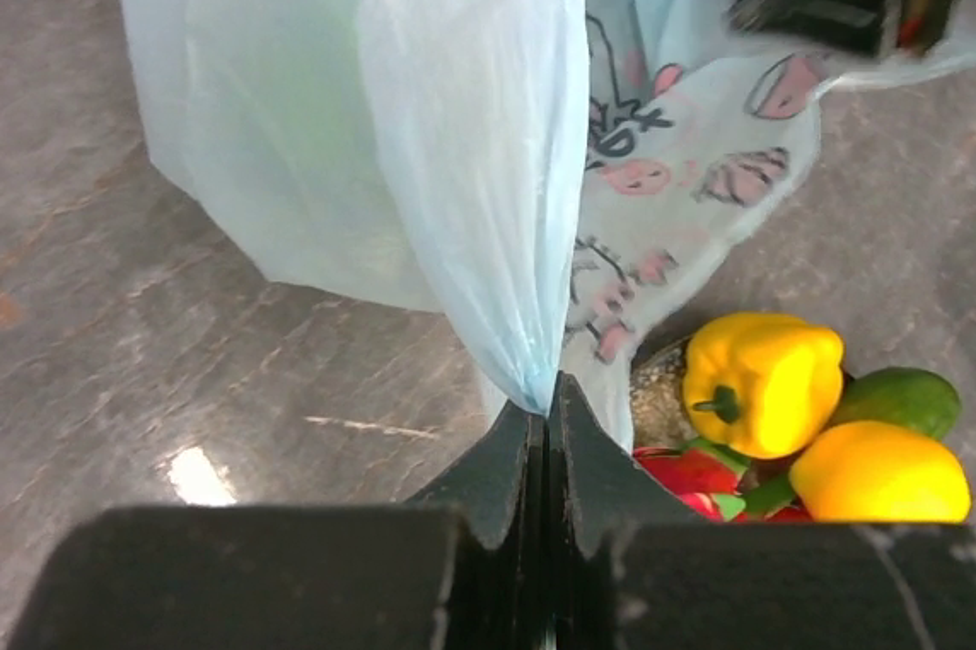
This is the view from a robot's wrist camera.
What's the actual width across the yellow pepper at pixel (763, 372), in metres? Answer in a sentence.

In reality, the yellow pepper at pixel (763, 372) is 0.086 metres wide.

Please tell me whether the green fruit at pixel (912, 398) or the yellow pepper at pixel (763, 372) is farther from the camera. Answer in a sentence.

Comparing how far the green fruit at pixel (912, 398) and the yellow pepper at pixel (763, 372) are from the camera, the farther is the green fruit.

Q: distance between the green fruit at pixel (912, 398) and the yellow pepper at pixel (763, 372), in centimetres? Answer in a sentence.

The real-world distance between the green fruit at pixel (912, 398) and the yellow pepper at pixel (763, 372) is approximately 12.1 centimetres.

